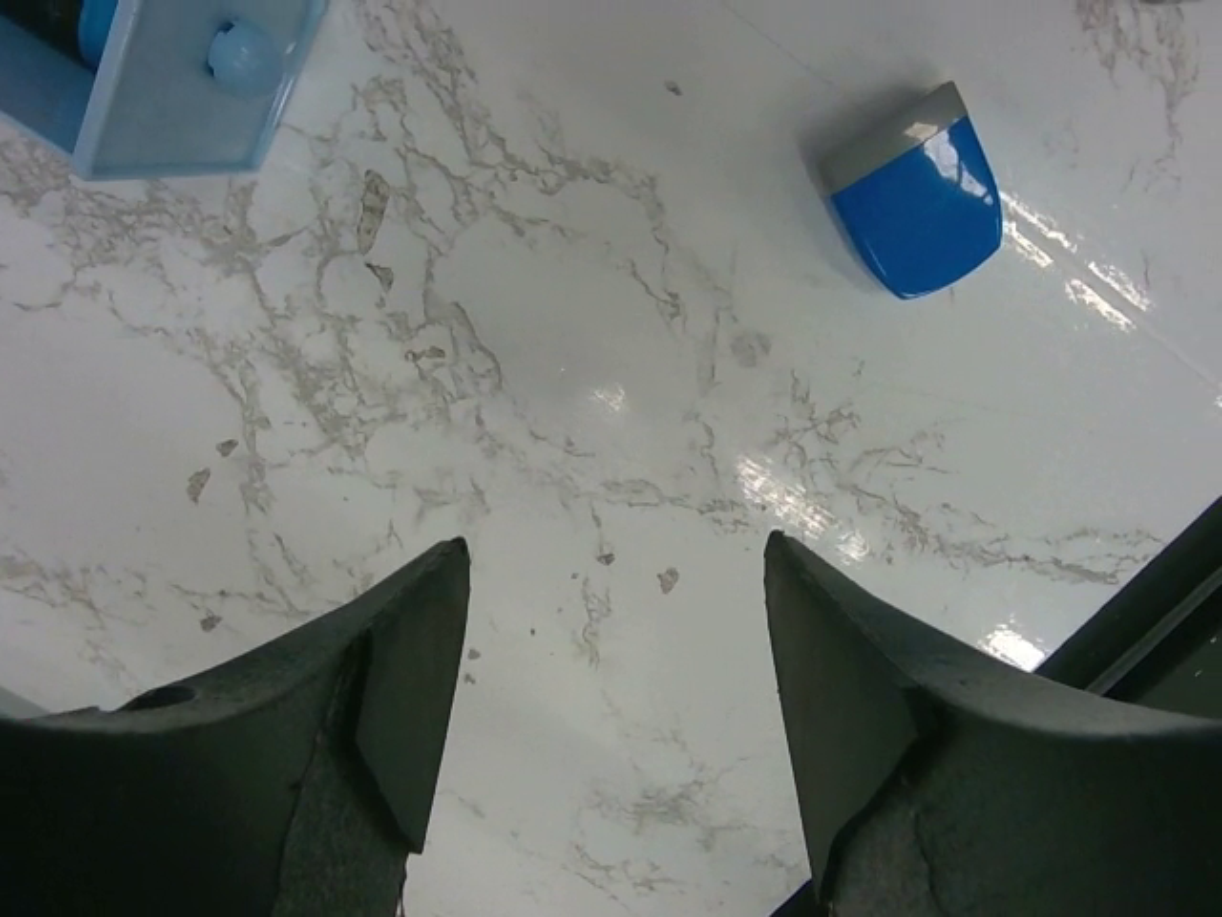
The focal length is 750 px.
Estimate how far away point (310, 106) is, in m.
0.238
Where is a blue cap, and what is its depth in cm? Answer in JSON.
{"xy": [909, 186], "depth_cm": 21.5}
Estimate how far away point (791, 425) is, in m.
0.264
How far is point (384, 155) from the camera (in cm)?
24.2
